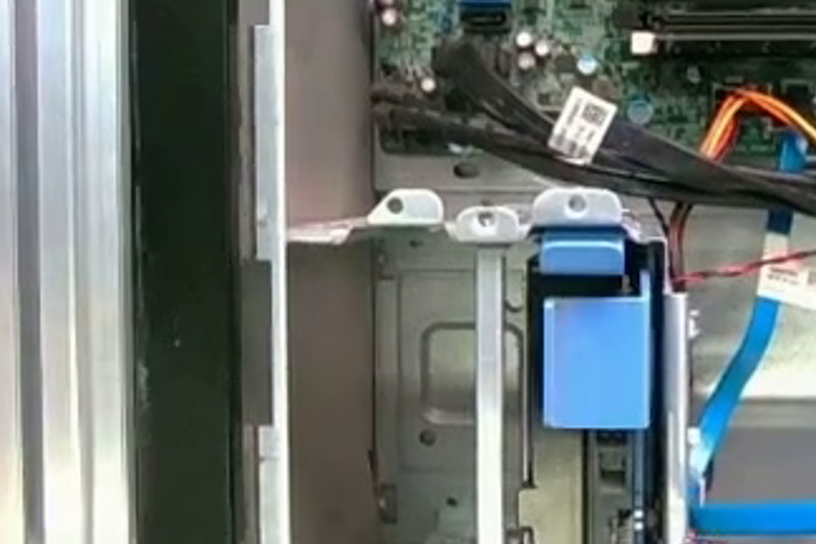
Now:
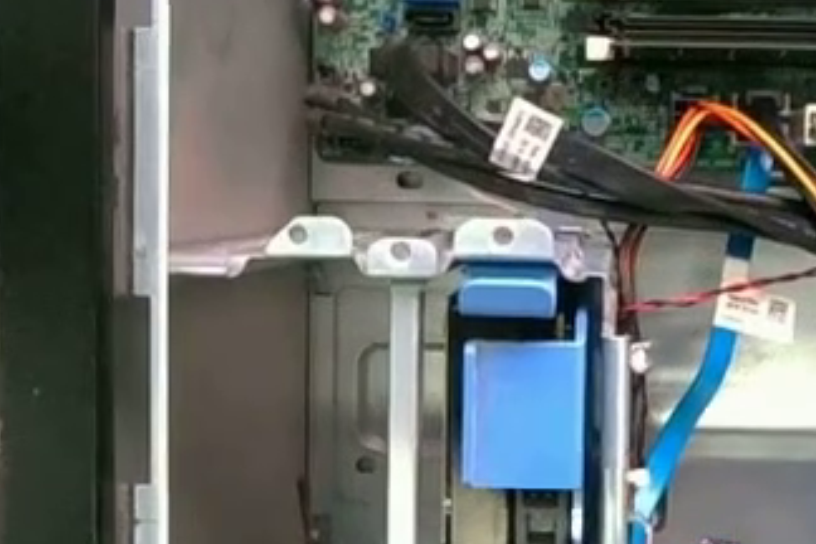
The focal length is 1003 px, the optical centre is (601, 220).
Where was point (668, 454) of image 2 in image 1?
[716, 420]
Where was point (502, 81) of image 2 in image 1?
[551, 76]
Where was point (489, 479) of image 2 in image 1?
[567, 421]
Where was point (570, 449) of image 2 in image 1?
[638, 392]
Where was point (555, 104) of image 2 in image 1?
[604, 95]
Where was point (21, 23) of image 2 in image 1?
[159, 24]
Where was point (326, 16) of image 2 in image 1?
[388, 18]
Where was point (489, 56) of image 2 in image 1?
[540, 52]
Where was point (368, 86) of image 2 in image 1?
[429, 83]
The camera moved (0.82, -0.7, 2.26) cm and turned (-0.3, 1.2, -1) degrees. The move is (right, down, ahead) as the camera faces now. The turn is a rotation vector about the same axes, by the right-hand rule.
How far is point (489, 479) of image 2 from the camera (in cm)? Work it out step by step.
Match in image 1: (567, 421)
Lens distortion: small
With the camera's turn undone = (567, 421) rotated by (0.3, -1.2, 1) degrees = (543, 415)
Parallax in y = 415 - 479 = -64 px
Pixels from centre = 415 - 220 = 195 px
Depth = (focal length * move down - pixels from centre * move ahead) / parallax = (1003 * (-0.7) - 195 * 2.26) / (-64) = (-702.1 - 440.7) / (-64) = -1142.8 / (-64) = 17.9 cm
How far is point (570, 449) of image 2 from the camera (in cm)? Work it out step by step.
Match in image 1: (638, 392)
Lens distortion: small
With the camera's turn undone = (638, 392) rotated by (0.3, -1.2, 1) degrees = (614, 387)
Parallax in y = 387 - 449 = -62 px
Pixels from centre = 387 - 220 = 167 px
Depth = (focal length * move down - pixels from centre * move ahead) / parallax = (1003 * (-0.7) - 167 * 2.26) / (-62) = (-702.1 - 377.42) / (-62) = -1079.52 / (-62) = 17.4 cm
